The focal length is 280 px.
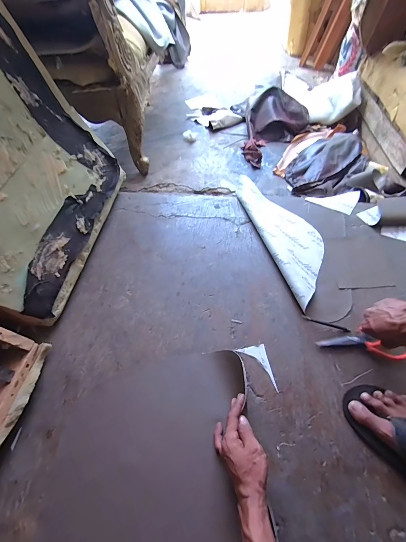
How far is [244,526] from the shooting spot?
381mm

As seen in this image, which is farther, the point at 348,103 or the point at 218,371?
the point at 348,103

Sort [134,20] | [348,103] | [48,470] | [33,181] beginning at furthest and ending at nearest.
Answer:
1. [348,103]
2. [134,20]
3. [33,181]
4. [48,470]

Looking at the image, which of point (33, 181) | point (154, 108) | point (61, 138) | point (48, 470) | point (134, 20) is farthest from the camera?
point (154, 108)

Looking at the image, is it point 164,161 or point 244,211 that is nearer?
point 244,211

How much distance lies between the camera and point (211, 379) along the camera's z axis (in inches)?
23.12

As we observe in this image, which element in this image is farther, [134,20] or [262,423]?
[134,20]

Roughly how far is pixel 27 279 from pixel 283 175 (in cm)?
97.6

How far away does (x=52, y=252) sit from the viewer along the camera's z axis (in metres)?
0.659

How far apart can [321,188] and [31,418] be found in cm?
107.6

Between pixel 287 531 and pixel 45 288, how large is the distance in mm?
659

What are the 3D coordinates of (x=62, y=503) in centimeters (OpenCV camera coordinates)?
(-24.8, 40.9, 48.5)

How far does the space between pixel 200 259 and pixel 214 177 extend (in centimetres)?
52.7

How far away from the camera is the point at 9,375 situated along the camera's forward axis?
0.561 metres

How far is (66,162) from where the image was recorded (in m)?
0.727

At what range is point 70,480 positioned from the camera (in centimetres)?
50.2

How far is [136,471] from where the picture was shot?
525 mm

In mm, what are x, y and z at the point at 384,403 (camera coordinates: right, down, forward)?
(343, 250, 519)

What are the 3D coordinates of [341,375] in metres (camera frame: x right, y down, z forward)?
(0.291, 0.219, 0.578)

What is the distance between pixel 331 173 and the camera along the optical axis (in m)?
1.045

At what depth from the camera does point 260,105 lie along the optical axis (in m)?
1.252

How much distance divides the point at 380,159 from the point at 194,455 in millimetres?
1172

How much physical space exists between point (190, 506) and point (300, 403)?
0.909 feet
